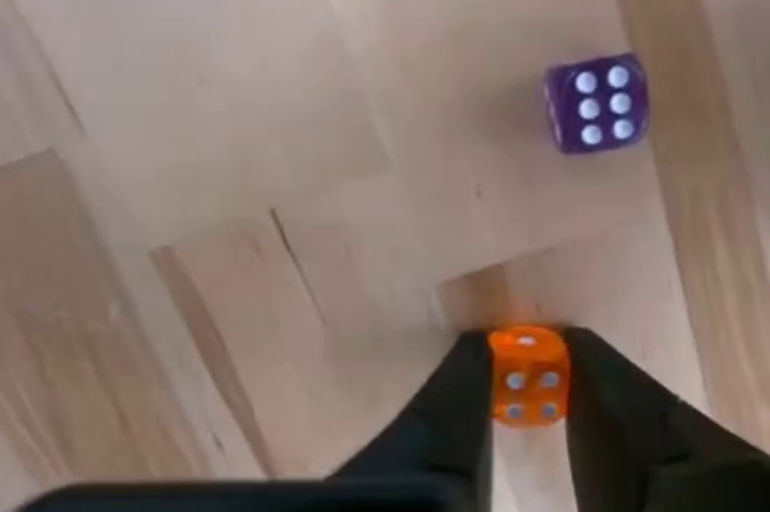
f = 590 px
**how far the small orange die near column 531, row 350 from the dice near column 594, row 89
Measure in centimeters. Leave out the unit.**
4.5

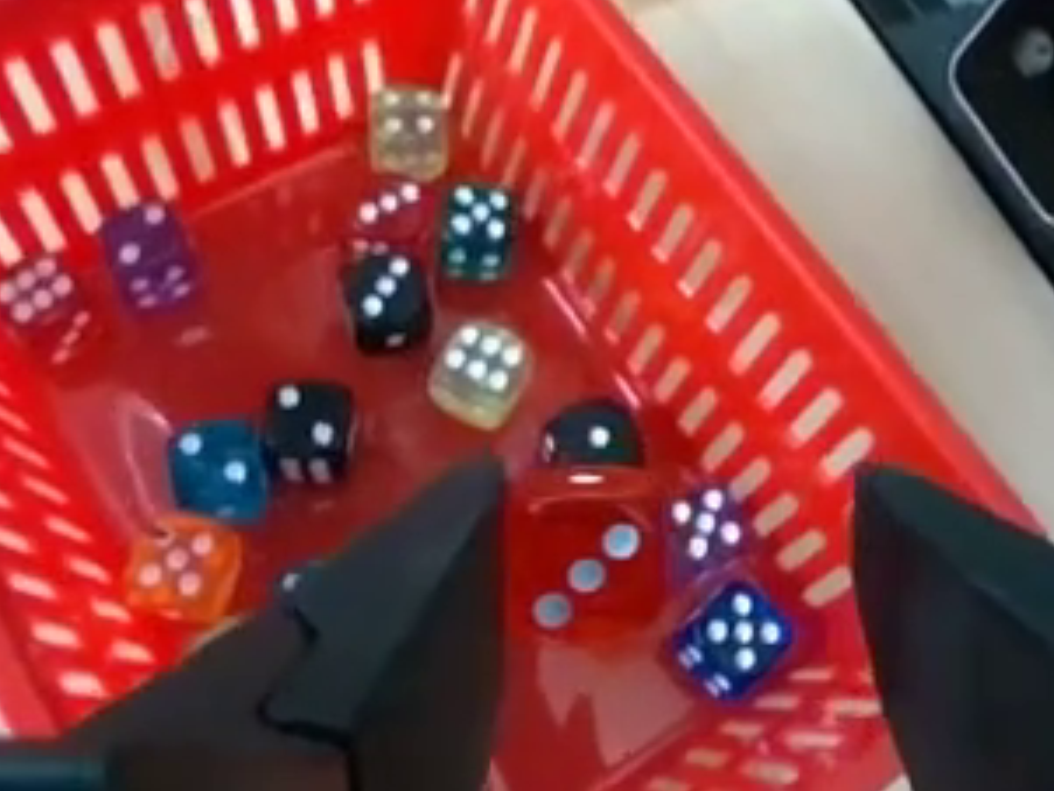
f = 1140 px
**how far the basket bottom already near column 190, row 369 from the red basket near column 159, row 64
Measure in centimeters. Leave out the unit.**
5.1

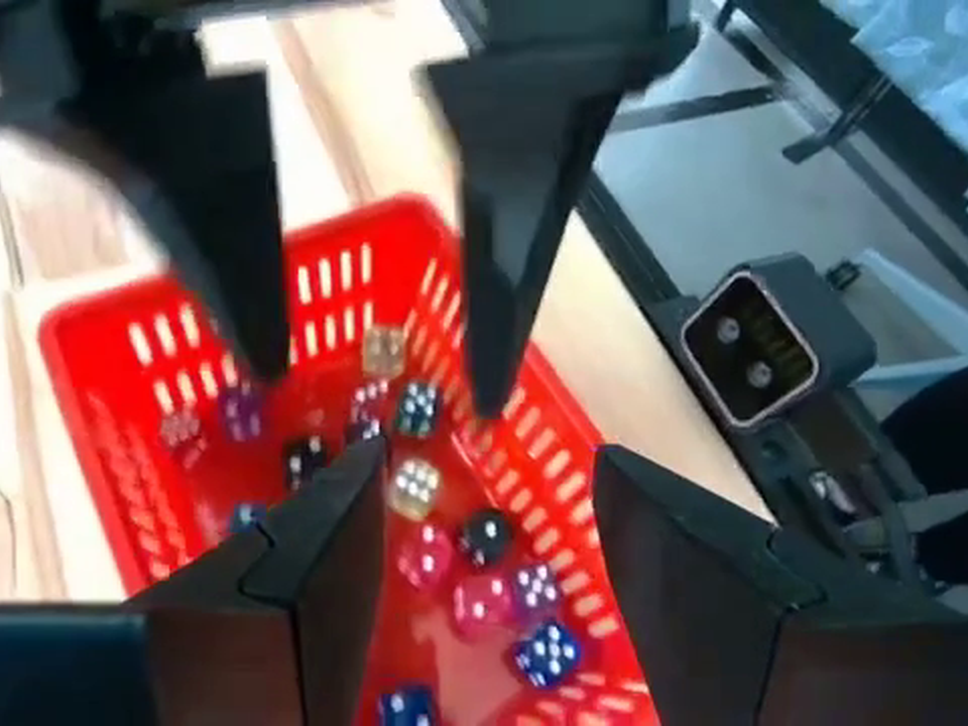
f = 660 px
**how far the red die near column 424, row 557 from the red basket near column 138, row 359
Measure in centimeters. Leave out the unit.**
10.0

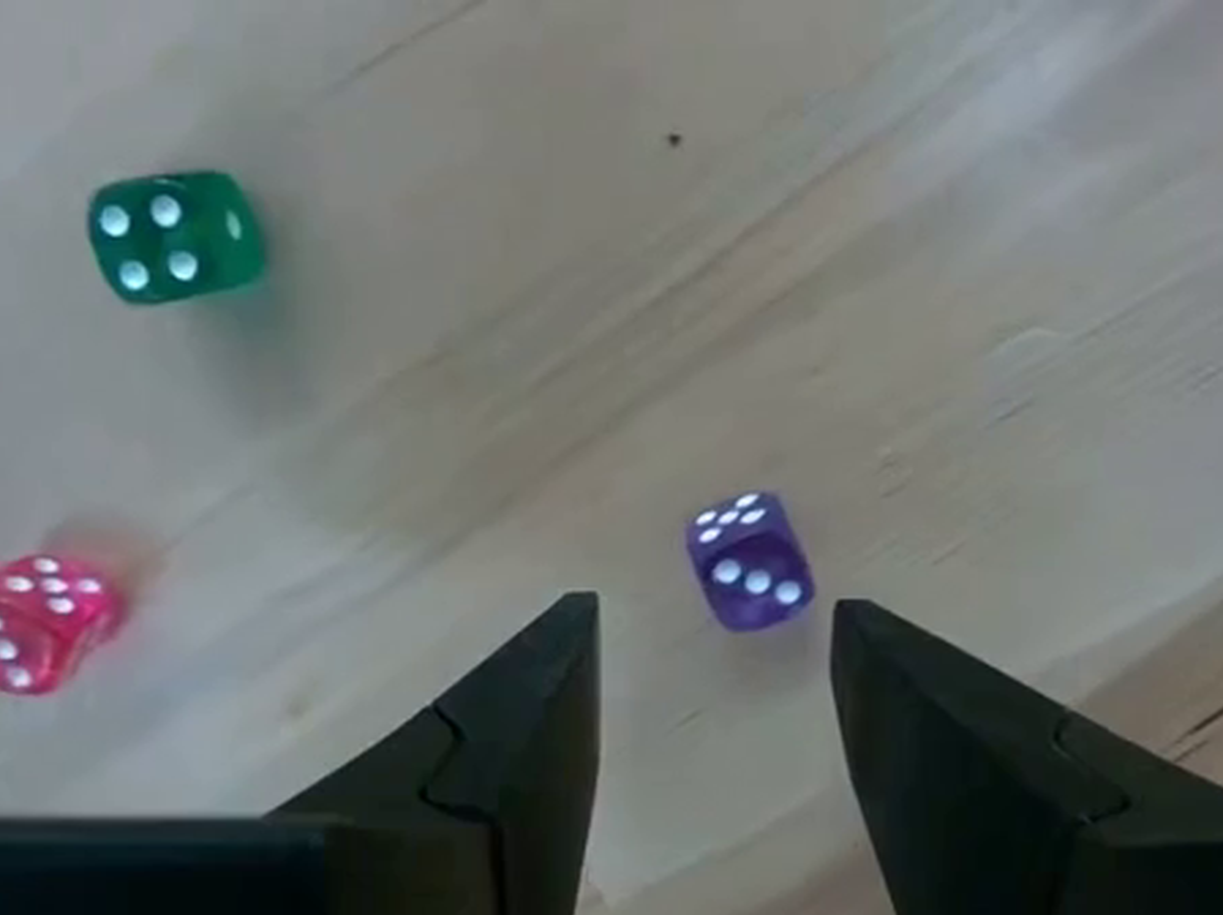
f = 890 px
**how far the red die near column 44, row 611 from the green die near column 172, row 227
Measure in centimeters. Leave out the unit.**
5.5

